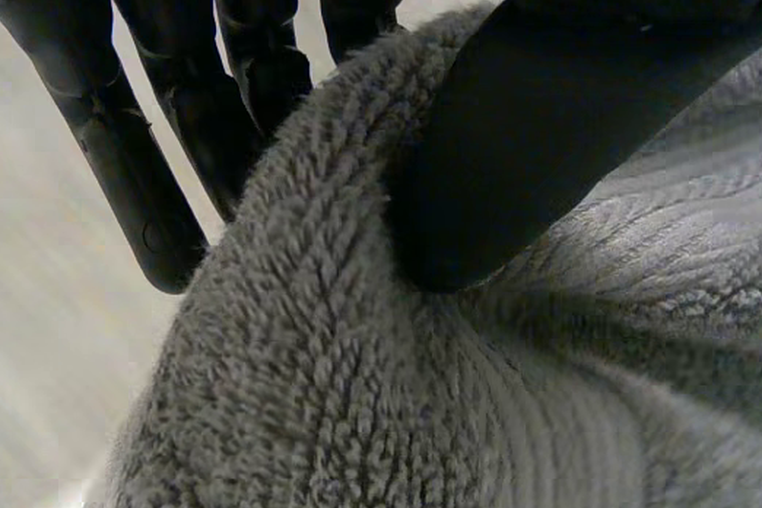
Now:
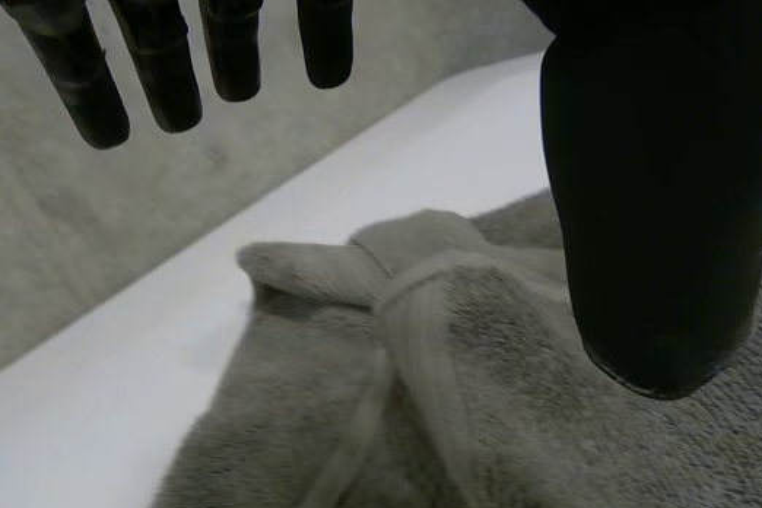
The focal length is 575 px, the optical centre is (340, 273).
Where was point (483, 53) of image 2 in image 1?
out of view
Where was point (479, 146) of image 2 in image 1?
out of view
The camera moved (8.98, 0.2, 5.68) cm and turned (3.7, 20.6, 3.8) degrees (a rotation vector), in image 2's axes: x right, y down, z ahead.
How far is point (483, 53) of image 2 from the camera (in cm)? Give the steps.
Same point in image 1: out of view, so can't triangulate
Estimated depth: about 98.1 cm
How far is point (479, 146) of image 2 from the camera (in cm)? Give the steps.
Same point in image 1: out of view, so can't triangulate
Estimated depth: about 53.4 cm
